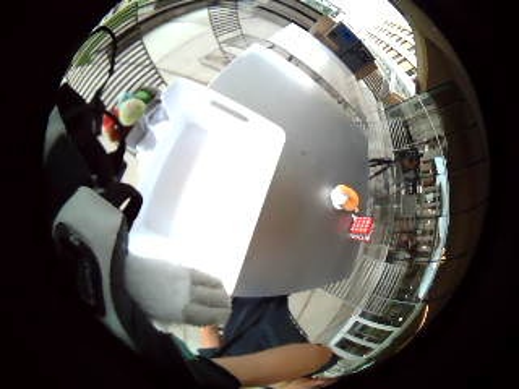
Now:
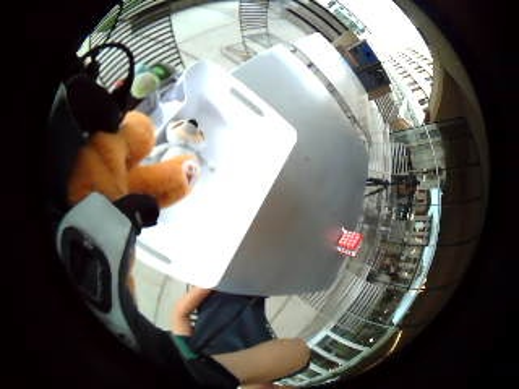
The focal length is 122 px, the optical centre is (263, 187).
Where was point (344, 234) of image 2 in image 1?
[355, 220]
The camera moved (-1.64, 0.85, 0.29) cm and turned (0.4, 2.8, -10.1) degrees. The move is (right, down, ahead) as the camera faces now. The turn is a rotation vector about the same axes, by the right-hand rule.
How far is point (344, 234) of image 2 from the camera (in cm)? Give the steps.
Match in image 1: (355, 220)
Lens distortion: too large to triangulate
Depth by eye: about 51.1 cm
